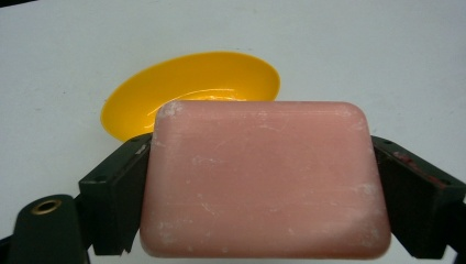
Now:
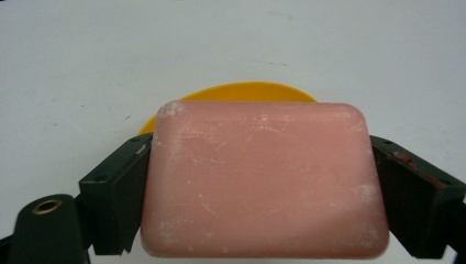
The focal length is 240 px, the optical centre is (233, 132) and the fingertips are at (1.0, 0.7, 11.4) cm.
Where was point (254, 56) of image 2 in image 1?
[222, 44]
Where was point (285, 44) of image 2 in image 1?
[250, 33]
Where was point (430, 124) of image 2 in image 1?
[383, 92]
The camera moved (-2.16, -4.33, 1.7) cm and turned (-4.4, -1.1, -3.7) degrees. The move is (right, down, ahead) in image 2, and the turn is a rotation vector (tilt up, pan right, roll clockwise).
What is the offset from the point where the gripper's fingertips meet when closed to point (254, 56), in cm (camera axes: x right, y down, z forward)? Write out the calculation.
Same point in image 1: (222, 44)
Lens distortion: small
With the camera's turn undone = (222, 44) rotated by (4.4, 1.1, 3.7) degrees = (233, 22)
Parallax in y = 22 - 56 = -34 px
Pixels from centre = 22 - 132 = -110 px
Depth = (focal length × move down - pixels from centre × move ahead) / parallax = (240 × (-4.33) - (-110) × 1.7) / (-34) = (-1039.2 - (-187)) / (-34) = -852.2 / (-34) = 25.1 cm
Right of the camera = (x - centre x) × depth / focal length = (254 - 233) × 25.1 / 240 = 2.2 cm
Down from the camera = (y - centre y) × depth / focal length = (56 - 132) × 25.1 / 240 = -7.9 cm
Offset = (right, down, depth) - fingertips = (2.2, -7.9, 25.1) - (1.0, 0.7, 11.4) = (1.2, -8.6, 13.7) cm
Between the fingers? no
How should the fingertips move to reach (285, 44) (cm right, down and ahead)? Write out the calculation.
Same point in image 1: (250, 33)
Lens distortion: small
With the camera's turn undone = (250, 33) rotated by (4.4, 1.1, 3.7) degrees = (263, 12)
Parallax in y = 12 - 44 = -32 px
Pixels from centre = 12 - 132 = -120 px
Depth = (focal length × move down - pixels from centre × move ahead) / parallax = (240 × (-4.33) - (-120) × 1.7) / (-32) = (-1039.2 - (-204)) / (-32) = -835.2 / (-32) = 26.1 cm
Right of the camera = (x - centre x) × depth / focal length = (285 - 233) × 26.1 / 240 = 5.7 cm
Down from the camera = (y - centre y) × depth / focal length = (44 - 132) × 26.1 / 240 = -9.6 cm
Offset = (right, down, depth) - fingertips = (5.7, -9.6, 26.1) - (1.0, 0.7, 11.4) = (4.7, -10.3, 14.7) cm
Between the fingers? no
